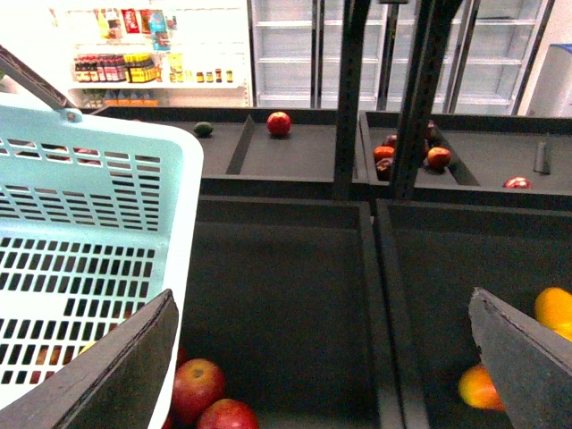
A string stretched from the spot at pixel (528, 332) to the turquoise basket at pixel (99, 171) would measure 40 cm.
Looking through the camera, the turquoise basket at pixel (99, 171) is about 38 cm away.
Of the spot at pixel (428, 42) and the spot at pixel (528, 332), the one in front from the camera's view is the spot at pixel (528, 332).
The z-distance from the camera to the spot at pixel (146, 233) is 47 cm.
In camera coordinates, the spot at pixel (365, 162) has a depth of 100 cm.
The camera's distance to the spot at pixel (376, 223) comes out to 80 cm.
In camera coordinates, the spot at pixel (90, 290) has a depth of 44 cm.
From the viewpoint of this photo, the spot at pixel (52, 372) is 40 cm away.
